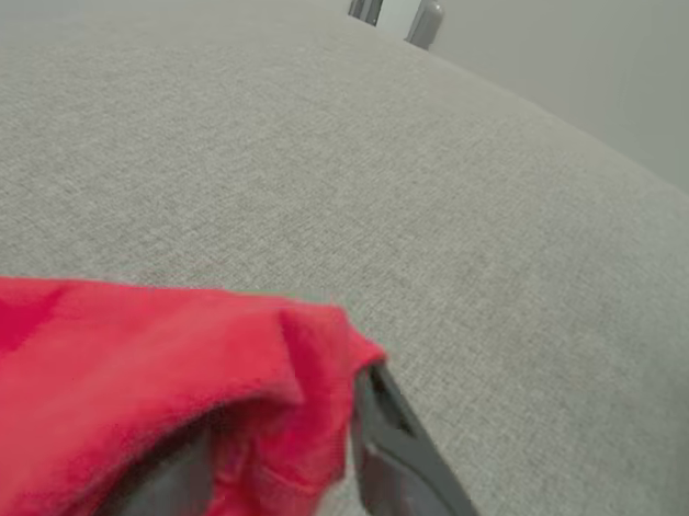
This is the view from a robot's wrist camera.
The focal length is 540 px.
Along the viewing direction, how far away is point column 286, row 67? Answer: Its depth is about 37.4 cm.
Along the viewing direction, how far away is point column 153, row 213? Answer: Its depth is about 20.8 cm.
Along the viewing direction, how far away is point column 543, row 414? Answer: Its depth is about 20.1 cm.
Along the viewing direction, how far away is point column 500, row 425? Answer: Its depth is about 18.9 cm.
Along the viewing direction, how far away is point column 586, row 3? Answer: Its depth is about 79.8 cm.
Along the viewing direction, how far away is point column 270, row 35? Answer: Its depth is about 41.4 cm.
